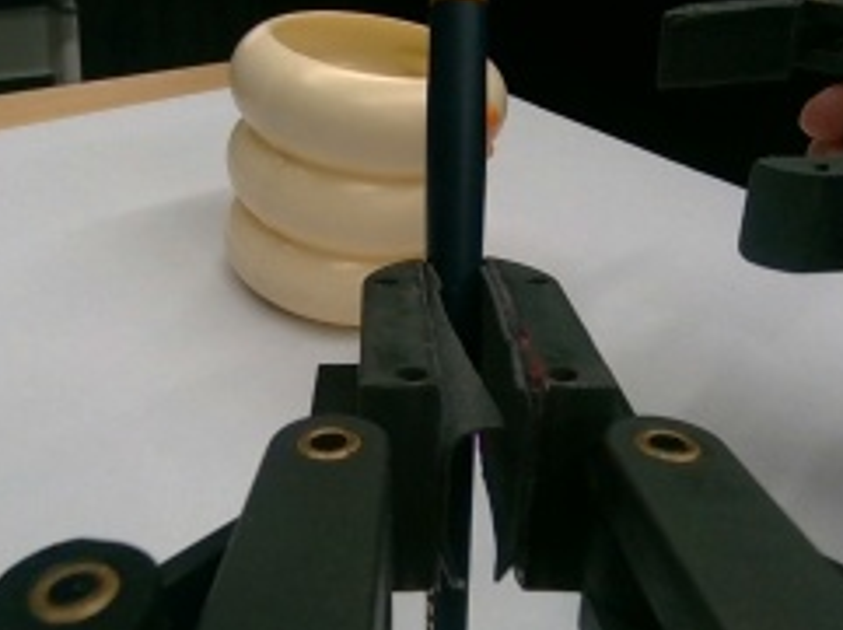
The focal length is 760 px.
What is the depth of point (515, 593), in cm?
20.9
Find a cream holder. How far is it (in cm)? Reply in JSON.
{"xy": [330, 68], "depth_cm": 24.9}
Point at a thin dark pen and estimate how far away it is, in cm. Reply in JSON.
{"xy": [466, 169], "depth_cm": 9.0}
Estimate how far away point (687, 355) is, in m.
0.324
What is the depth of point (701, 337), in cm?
33.6
